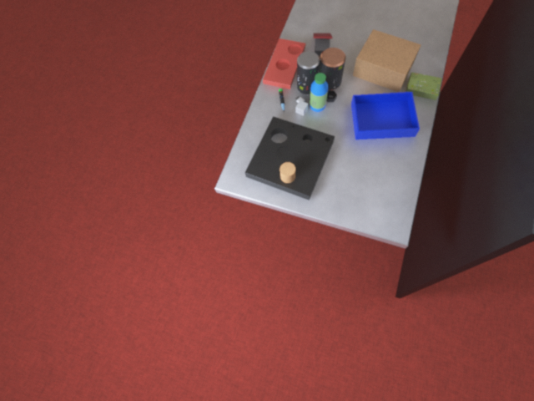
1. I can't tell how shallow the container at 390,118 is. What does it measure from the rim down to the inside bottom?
About 3.7 centimeters.
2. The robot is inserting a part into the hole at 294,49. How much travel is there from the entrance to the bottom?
About 0.9 centimeters.
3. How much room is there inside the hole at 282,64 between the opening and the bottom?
About 1.3 centimeters.
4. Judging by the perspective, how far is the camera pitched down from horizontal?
About 68°.
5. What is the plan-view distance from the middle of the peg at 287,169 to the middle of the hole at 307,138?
About 13.5 centimeters.
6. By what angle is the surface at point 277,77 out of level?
About 0°.
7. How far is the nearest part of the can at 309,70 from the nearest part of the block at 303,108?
About 4.4 centimeters.
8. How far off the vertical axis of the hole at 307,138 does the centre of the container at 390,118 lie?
About 24.1 centimeters.
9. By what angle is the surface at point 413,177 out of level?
About 0°.
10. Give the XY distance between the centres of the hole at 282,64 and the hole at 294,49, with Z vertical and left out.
About 7.4 centimeters.
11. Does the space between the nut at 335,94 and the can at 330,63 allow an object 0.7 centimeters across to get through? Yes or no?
Yes.
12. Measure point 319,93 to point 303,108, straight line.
About 7.6 centimeters.
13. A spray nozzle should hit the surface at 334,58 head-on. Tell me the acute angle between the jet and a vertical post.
About 0°.
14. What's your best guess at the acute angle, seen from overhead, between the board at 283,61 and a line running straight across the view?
About 72°.
